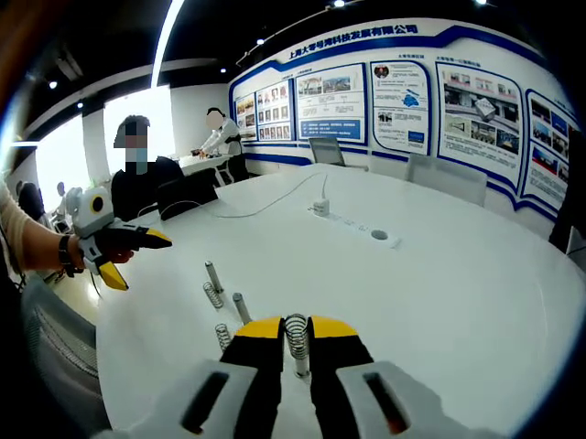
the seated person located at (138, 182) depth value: 61.7 cm.
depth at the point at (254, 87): 308.0 cm.
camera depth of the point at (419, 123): 144.1 cm.
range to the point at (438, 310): 20.8 cm.
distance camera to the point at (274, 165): 354.8 cm.
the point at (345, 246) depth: 37.3 cm.
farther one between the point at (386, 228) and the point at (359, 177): The point at (359, 177).
